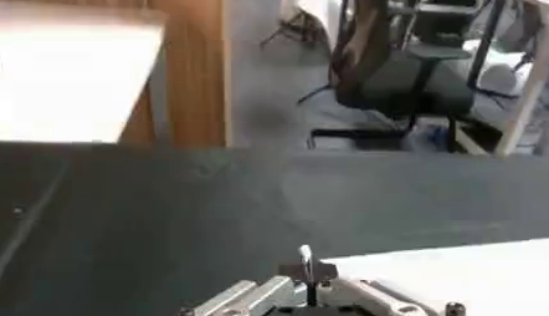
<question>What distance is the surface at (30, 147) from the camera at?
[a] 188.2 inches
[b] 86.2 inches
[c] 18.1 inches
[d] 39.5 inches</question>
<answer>[c] 18.1 inches</answer>
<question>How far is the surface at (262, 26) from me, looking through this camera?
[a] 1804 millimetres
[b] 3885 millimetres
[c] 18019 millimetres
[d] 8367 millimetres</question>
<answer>[b] 3885 millimetres</answer>
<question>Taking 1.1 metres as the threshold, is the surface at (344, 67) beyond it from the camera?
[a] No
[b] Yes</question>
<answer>[b] Yes</answer>
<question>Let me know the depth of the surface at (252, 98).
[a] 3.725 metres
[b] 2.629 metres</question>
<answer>[b] 2.629 metres</answer>
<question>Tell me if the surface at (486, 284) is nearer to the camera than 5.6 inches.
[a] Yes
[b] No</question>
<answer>[b] No</answer>
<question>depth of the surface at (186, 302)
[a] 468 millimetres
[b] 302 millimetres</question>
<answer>[b] 302 millimetres</answer>
